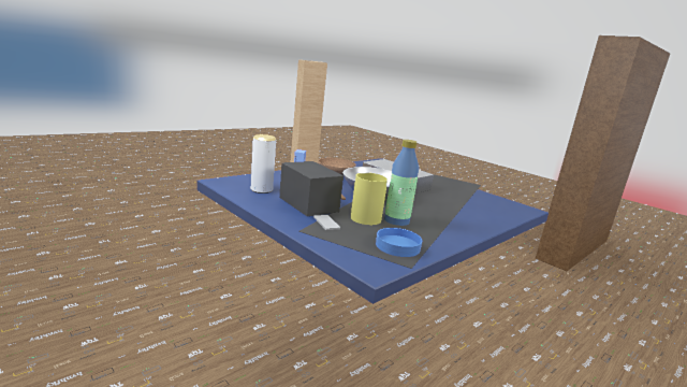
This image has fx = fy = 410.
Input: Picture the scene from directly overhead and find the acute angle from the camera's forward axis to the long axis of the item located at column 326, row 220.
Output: 26°
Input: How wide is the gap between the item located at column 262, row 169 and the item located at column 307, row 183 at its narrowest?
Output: 1.4 in
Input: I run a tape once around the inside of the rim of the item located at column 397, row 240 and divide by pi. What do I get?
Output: 3.2 in
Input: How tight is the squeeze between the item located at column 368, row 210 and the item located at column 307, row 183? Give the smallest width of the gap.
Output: 1.2 in
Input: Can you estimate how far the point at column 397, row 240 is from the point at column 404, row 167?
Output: 6.1 in
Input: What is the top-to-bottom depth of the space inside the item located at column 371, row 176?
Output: 3.6 in
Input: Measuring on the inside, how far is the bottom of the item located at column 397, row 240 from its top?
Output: 0.6 in
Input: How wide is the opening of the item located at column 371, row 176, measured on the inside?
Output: 2.5 in
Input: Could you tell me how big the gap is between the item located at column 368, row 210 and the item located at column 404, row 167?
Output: 0.3 in
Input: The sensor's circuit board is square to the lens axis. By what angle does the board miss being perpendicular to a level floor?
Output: 18°
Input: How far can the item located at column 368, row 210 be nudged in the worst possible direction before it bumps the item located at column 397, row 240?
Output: 2.5 in
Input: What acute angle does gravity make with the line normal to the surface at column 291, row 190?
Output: 90°
